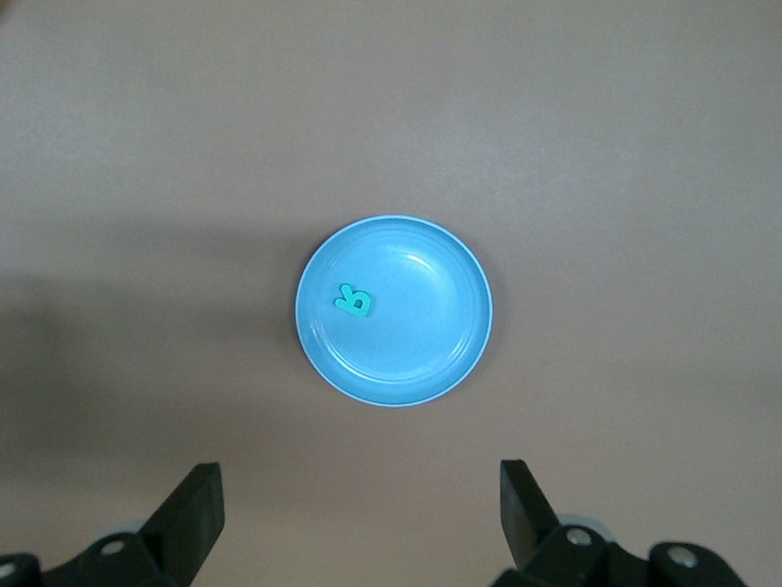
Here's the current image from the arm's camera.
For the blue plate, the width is 7.8 inches.
